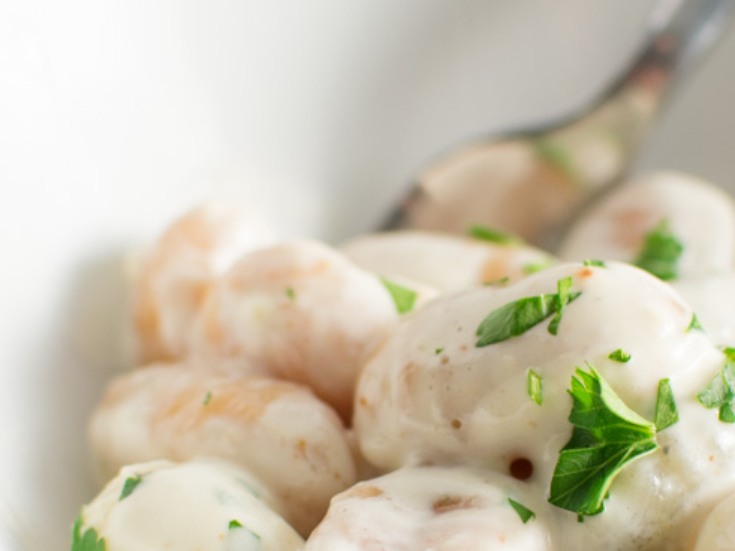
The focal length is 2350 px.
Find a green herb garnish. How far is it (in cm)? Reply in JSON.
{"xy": [596, 443], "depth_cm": 24.9}
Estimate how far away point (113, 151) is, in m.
0.322
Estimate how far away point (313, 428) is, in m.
0.271
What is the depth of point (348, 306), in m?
0.282
